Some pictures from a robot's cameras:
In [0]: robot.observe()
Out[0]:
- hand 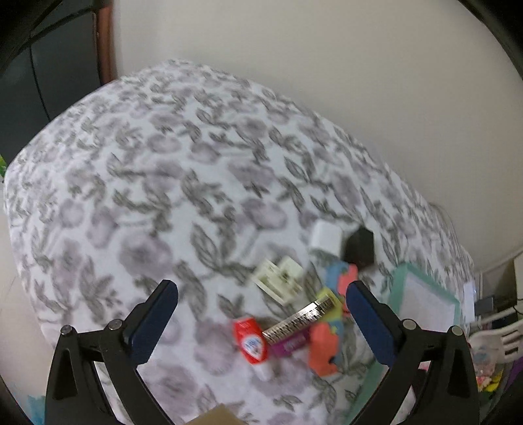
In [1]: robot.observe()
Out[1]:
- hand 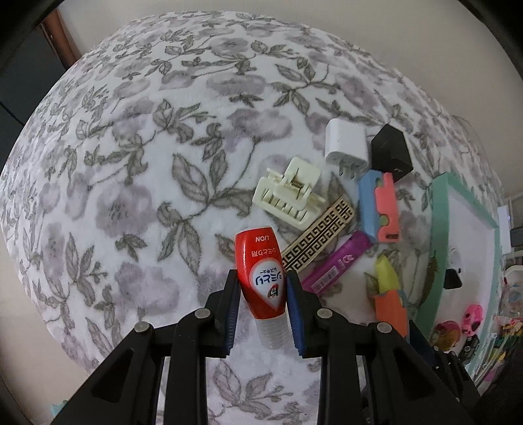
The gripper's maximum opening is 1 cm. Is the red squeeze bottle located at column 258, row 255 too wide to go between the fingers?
Yep
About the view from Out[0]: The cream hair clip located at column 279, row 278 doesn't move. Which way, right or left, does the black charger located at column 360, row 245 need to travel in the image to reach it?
Left
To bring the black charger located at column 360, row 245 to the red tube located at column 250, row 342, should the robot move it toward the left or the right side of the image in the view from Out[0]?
Left
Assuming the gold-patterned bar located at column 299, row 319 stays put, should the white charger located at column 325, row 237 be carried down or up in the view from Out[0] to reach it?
Down
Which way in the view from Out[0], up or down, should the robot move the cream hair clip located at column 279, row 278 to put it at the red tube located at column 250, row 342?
Down
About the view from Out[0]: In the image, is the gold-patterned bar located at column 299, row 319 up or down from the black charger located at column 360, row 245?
Down
